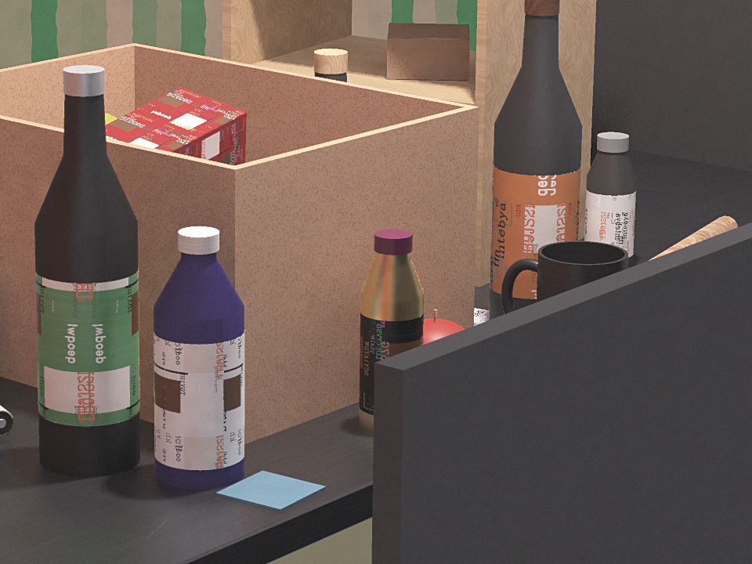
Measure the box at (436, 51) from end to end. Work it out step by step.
Actual size: about 7.7 cm
Edge pixels: (387, 51), (468, 52)
Size in pixels = sqrt((468 - 387)^2 + (52 - 51)^2) = 81 px
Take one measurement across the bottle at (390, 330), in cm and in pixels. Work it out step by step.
Actual size: about 4.9 cm
Edge pixels: (360, 330), (423, 331)
Size in pixels = sqrt((423 - 360)^2 + (331 - 330)^2) = 63 px
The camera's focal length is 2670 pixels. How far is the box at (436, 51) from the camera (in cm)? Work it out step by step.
Depth = focal length * actual size / size in pixels = 2670 * 7.7 / 81 = 253.8 cm
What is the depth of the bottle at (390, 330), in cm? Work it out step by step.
Depth = focal length * actual size / size in pixels = 2670 * 4.9 / 63 = 207.7 cm
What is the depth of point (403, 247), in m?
2.059
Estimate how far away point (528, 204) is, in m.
2.292
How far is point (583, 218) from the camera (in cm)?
266.1
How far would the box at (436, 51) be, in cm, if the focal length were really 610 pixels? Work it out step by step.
Depth = focal length * actual size / size in pixels = 610 * 7.7 / 81 = 58.0 cm
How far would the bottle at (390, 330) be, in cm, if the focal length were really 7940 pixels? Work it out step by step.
Depth = focal length * actual size / size in pixels = 7940 * 4.9 / 63 = 617.6 cm
